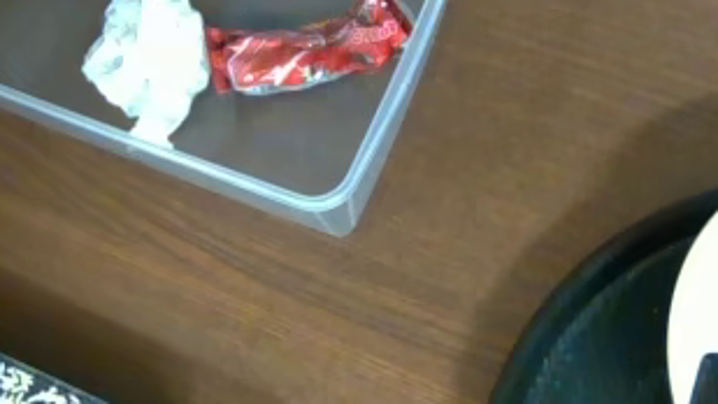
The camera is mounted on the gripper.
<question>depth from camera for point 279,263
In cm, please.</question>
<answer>Roughly 42 cm.</answer>
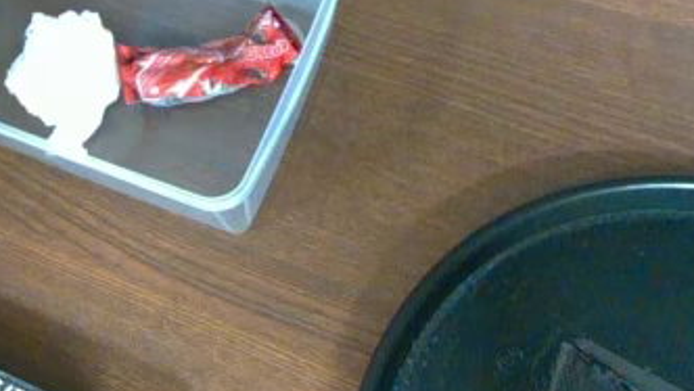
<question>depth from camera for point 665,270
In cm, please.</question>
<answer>Roughly 41 cm.</answer>
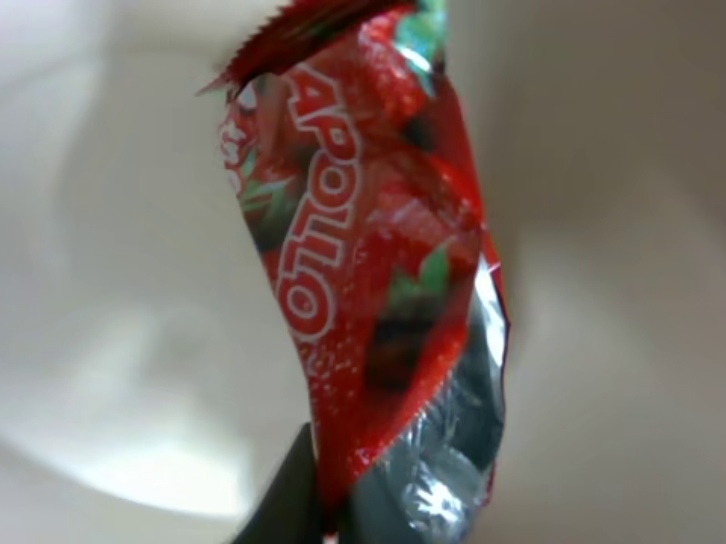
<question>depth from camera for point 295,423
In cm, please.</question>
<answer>Roughly 12 cm.</answer>
